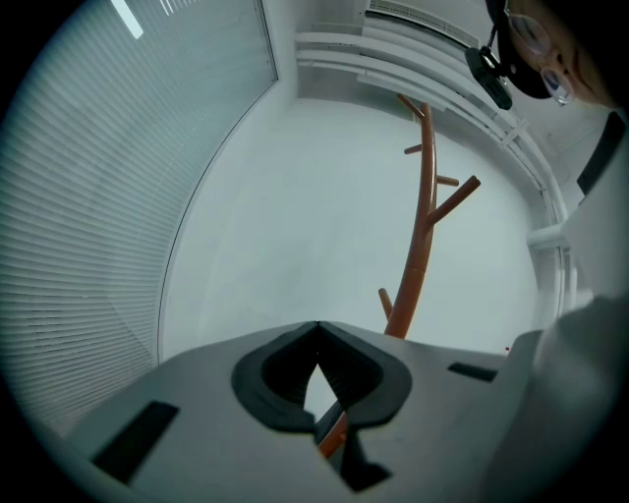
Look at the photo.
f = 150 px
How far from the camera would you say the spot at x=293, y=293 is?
0.702 meters.
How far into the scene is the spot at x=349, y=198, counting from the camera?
0.735 meters.
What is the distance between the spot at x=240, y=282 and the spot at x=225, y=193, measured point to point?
0.465 meters.
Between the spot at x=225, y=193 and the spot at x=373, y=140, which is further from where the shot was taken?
The spot at x=373, y=140.
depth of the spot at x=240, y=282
0.716 meters.
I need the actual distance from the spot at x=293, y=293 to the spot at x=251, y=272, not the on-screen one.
0.242 meters.
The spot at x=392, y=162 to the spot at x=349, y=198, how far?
0.377 meters.
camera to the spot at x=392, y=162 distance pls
0.744 meters.
